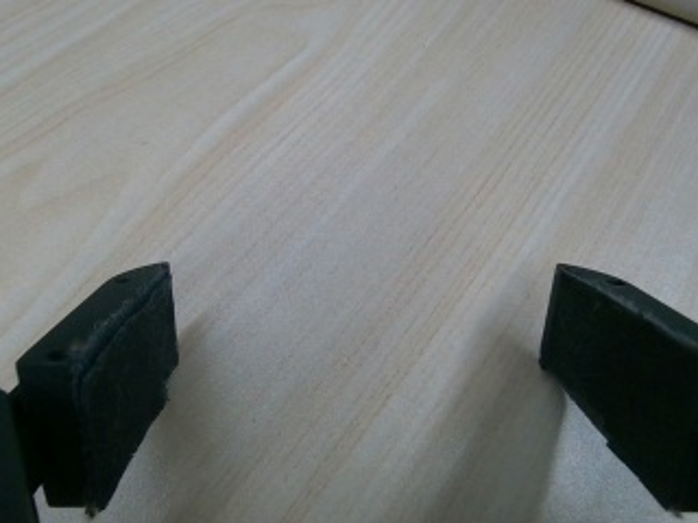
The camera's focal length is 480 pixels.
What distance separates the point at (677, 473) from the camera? ~6.8 cm
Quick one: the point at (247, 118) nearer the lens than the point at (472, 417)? no
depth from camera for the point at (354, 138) ~13.5 cm
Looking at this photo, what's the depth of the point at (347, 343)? ~10.7 cm
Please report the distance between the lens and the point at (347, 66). ~14.8 cm
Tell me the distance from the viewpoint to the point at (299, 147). ~13.2 cm
